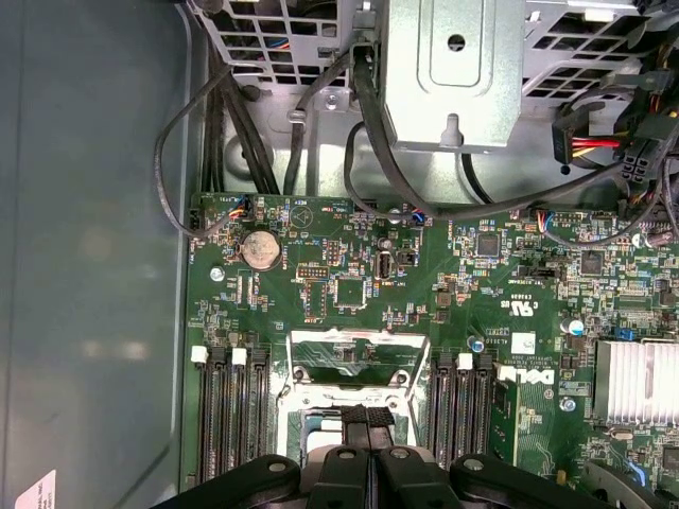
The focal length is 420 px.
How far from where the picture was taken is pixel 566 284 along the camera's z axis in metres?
0.230

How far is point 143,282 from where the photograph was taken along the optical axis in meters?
0.182

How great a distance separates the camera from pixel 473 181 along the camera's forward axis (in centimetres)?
23.1

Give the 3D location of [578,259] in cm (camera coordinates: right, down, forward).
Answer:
(13.2, 0.0, 23.0)

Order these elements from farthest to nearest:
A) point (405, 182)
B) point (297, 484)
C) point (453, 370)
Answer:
point (453, 370), point (405, 182), point (297, 484)

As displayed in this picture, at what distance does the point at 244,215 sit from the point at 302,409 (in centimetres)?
10.7

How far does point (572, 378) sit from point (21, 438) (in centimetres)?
24.5

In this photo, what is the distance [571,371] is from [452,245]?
0.096 metres

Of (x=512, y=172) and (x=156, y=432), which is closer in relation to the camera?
(x=156, y=432)

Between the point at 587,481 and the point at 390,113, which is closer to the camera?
the point at 390,113

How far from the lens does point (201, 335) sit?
8.95 inches

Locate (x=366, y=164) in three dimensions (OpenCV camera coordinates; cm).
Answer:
(1.6, -5.5, 24.2)

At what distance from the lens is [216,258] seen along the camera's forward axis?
0.227 meters

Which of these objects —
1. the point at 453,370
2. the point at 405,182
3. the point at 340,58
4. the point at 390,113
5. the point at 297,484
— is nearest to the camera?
the point at 297,484

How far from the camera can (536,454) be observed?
230mm

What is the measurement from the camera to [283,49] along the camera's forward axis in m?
0.194

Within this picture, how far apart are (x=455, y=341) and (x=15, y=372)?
19.2 centimetres

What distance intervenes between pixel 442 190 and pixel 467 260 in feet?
0.144

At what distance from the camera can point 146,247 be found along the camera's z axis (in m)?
0.184

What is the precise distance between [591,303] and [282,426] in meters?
0.182

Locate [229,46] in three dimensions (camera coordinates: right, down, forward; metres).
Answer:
(-0.051, -0.099, 0.192)

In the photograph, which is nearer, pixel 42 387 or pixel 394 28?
pixel 42 387

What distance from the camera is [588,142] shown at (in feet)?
0.620
